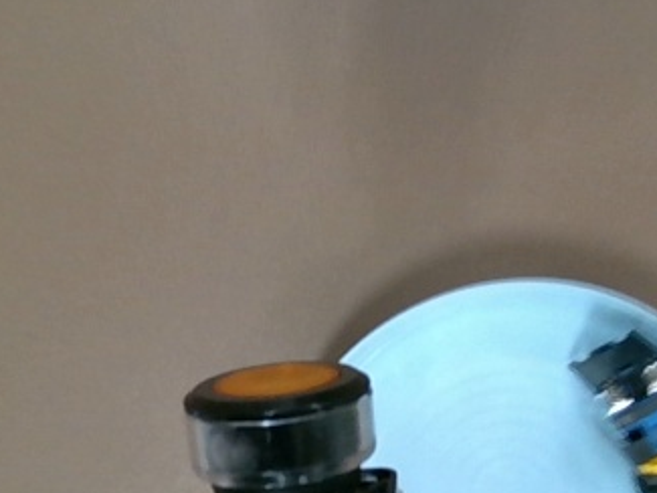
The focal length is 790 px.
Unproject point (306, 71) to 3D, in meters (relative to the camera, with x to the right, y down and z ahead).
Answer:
(-0.008, -0.063, 0.290)

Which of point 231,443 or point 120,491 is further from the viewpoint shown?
point 120,491

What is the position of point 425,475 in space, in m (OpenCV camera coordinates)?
(0.040, 0.094, 0.314)

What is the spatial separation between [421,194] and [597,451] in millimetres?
126

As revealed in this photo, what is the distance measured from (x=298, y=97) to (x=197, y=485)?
16.4 cm

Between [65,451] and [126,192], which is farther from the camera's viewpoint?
[65,451]

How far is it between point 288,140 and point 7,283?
0.125 meters

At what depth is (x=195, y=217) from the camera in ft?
0.990

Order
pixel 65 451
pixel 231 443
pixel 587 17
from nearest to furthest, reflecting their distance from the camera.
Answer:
pixel 231 443
pixel 587 17
pixel 65 451

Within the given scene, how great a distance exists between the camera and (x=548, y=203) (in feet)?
0.966

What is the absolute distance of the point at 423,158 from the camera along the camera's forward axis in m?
0.293

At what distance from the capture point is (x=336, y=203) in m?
0.298

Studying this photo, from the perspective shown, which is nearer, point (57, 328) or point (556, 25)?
point (556, 25)

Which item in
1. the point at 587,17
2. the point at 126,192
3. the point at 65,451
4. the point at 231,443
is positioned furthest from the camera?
the point at 65,451

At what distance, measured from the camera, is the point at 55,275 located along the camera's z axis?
1.014 ft

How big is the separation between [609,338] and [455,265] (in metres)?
0.064

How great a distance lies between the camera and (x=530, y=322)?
29.7cm

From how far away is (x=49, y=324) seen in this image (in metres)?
0.313

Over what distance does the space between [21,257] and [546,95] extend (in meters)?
0.209

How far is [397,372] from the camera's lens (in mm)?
304

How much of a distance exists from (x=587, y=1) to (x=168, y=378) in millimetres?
213

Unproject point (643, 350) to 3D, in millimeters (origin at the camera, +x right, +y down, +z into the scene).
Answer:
(114, 38, 277)

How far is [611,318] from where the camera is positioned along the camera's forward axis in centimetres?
28.9
